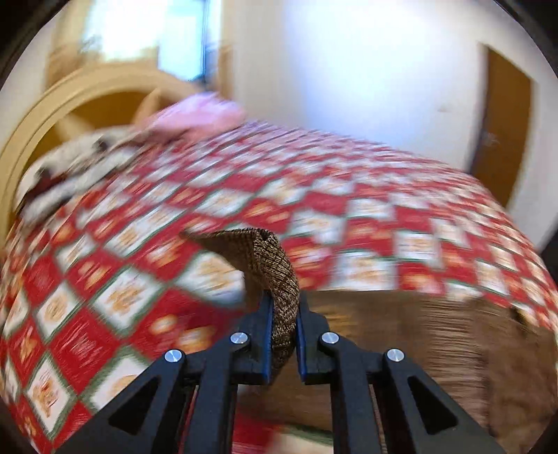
pixel (286, 137) / pixel (338, 85) distance (centimetres): 124.7
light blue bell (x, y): no light blue bell in view
the quilt at (105, 279) distance from lens (centimetres): 22.3
depth of pixel (277, 73) (centimetres): 161.2
